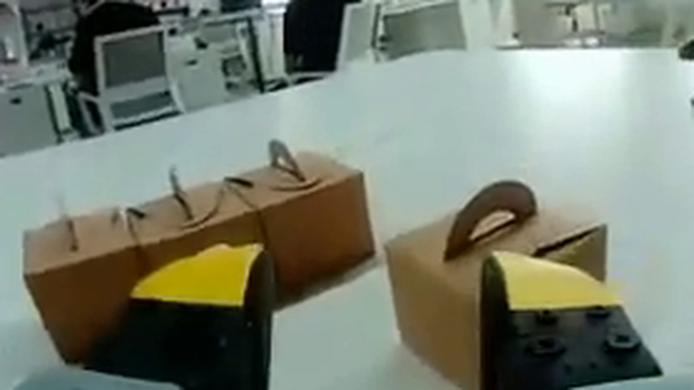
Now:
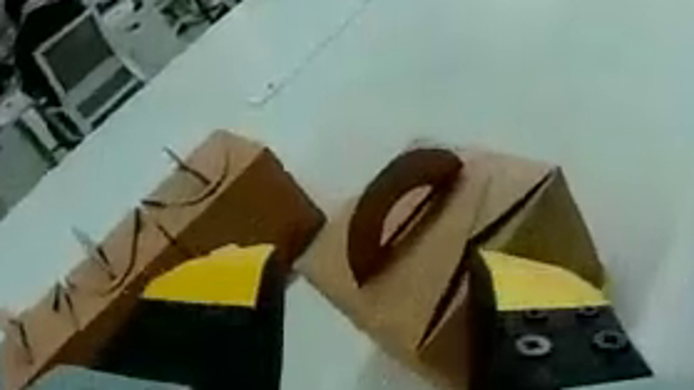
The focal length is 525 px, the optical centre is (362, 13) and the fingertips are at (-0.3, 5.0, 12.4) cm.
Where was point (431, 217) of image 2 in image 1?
[508, 235]
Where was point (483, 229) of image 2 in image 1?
[540, 248]
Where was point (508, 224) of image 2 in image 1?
[559, 250]
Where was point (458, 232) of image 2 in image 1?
[528, 243]
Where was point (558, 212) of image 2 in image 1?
[596, 255]
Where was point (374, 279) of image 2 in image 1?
[453, 261]
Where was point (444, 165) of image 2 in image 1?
[526, 202]
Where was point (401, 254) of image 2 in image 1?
[478, 251]
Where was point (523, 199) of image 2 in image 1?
[573, 238]
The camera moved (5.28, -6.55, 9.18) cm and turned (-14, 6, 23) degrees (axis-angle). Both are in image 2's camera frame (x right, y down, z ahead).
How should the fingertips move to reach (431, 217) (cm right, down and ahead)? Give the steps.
Same point in image 1: (508, 235)
Lens distortion: noticeable, but triangulation still works here
With the camera's turn undone = (508, 235) rotated by (14, -6, -23) degrees = (489, 38)
Disparity in y = 38 - 217 = -179 px
Pixels from centre = 38 - 13 = 25 px
Depth = (focal length × move down - pixels from centre × move ahead) / disparity = (525 × (-6.55) - 25 × 9.18) / (-179) = (-3438.75 - 229.5) / (-179) = -3668.25 / (-179) = 20.5 cm
Right of the camera ≈ 2.9 cm
Down from the camera ≈ 8.4 cm
Offset = (right, down, depth) - fingertips = (2.9, 8.4, 20.5) - (-0.3, 5.0, 12.4) = (3.2, 3.4, 8.1) cm
Between the fingers? no
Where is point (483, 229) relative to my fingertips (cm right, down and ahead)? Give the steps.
Same point in image 1: (540, 248)
Lens distortion: noticeable, but triangulation still works here
With the camera's turn undone = (540, 248) rotated by (14, -6, -23) degrees = (519, 37)
Disparity in y = 37 - 229 = -192 px
Pixels from centre = 37 - 13 = 24 px
Depth = (focal length × move down - pixels from centre × move ahead) / disparity = (525 × (-6.55) - 24 × 9.18) / (-192) = (-3438.75 - 220.32) / (-192) = -3659.07 / (-192) = 19.1 cm
Right of the camera ≈ 4.8 cm
Down from the camera ≈ 8.5 cm
Offset = (right, down, depth) - fingertips = (4.8, 8.5, 19.1) - (-0.3, 5.0, 12.4) = (5.1, 3.5, 6.7) cm
Between the fingers? no
